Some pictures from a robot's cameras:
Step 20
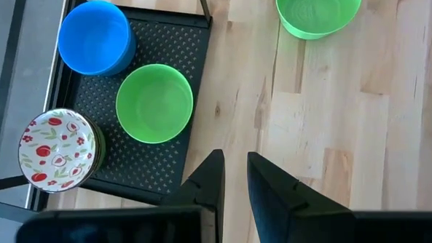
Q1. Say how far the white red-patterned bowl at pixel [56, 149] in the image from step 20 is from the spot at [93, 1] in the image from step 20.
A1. approximately 24.3 cm

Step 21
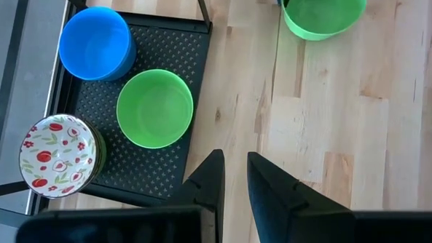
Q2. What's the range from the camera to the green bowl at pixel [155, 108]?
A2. approximately 39.0 cm

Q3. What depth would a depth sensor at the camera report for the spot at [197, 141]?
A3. approximately 38.6 cm

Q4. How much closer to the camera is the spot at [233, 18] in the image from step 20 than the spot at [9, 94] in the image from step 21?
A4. 101.0 cm

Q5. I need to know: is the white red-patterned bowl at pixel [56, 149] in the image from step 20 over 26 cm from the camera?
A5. yes

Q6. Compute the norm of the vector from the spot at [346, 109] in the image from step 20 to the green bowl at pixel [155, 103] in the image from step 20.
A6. approximately 30.4 cm

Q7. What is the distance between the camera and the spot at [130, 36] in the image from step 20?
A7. approximately 35.8 cm

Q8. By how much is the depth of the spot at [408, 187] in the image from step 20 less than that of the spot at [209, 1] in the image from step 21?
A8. 6.5 cm

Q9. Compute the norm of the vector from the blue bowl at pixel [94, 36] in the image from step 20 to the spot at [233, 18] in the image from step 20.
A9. approximately 24.1 cm

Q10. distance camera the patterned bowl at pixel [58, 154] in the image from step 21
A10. approximately 37.9 cm

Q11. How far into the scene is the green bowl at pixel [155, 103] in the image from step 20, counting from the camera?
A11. approximately 38.8 cm

